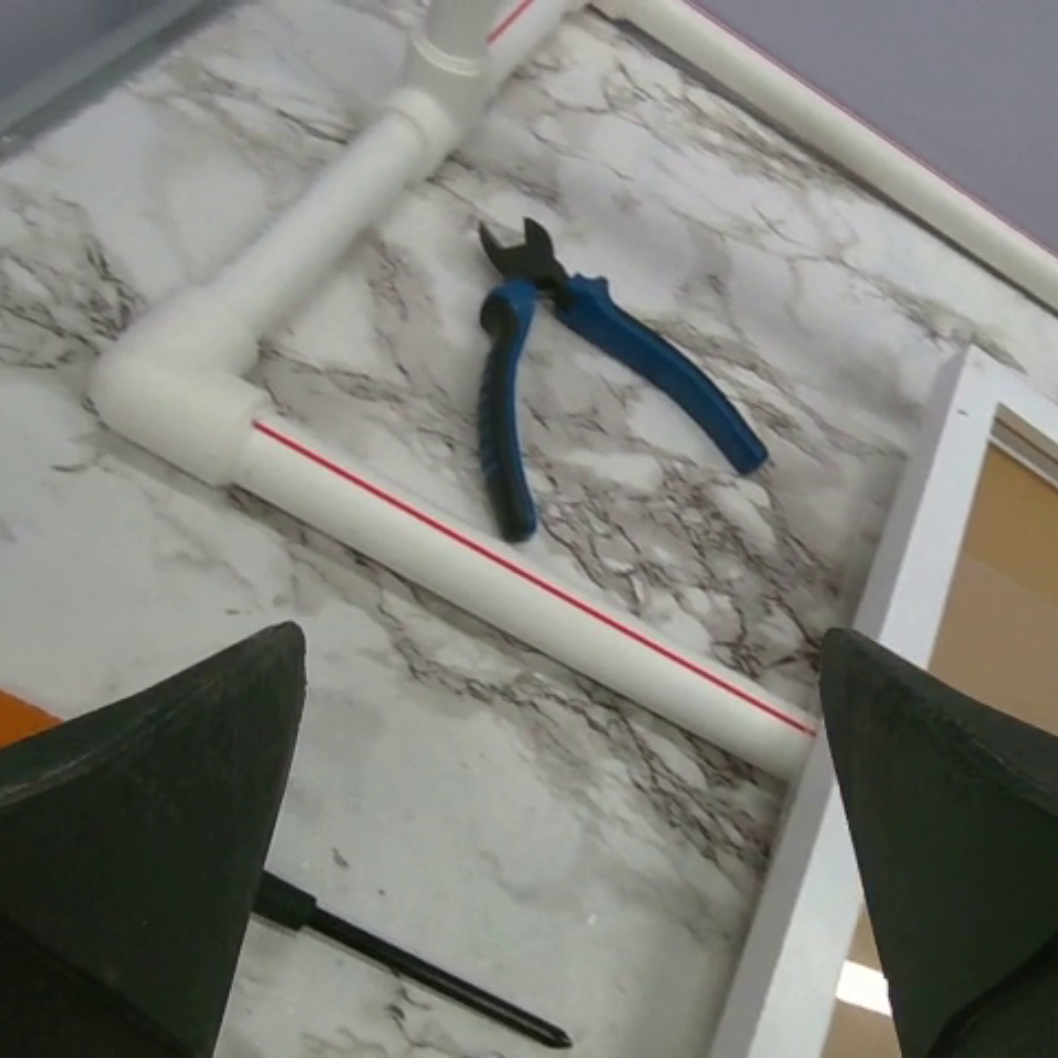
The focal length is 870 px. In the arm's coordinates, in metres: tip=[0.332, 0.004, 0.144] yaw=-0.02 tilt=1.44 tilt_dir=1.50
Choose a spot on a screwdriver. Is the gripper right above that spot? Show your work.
Screwdriver: pixel (406, 970)
Spot straight below the gripper: (409, 824)
Gap right in the picture: about 0.003 m
Gap up in the picture: about -0.039 m
Picture right, in the arm's axes = (cos(yaw), sin(yaw)) = (cos(-0.02), sin(-0.02)) = (1.000, -0.020)
Picture up, in the arm's axes = (-sin(yaw), cos(yaw)) = (0.020, 1.000)
Move = gap right * picture right + gap up * picture up = 0.003 * (1.000, -0.020) + (-0.039) * (0.020, 1.000) = (0.002, -0.039) m
New position = tip + move = (0.332, 0.004) + (0.002, -0.039) = (0.334, -0.035) m
Distance to move = sqrt(0.002^2 + (-0.039)^2) = 0.039 m
Lined up (within 0.02 m)? 0.039 >= 0.02, so no
